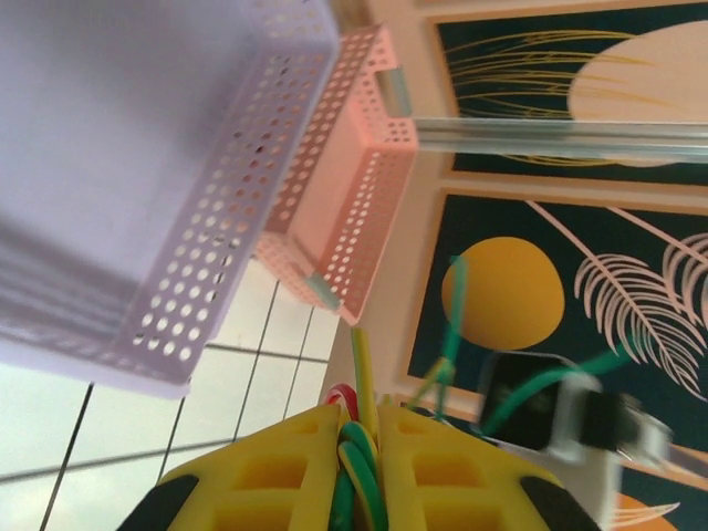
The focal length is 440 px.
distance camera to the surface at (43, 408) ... 29.0 cm
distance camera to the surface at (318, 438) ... 7.6 cm
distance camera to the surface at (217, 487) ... 6.3 cm
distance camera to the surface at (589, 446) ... 17.2 cm
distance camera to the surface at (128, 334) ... 32.5 cm
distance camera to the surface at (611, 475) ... 17.3 cm
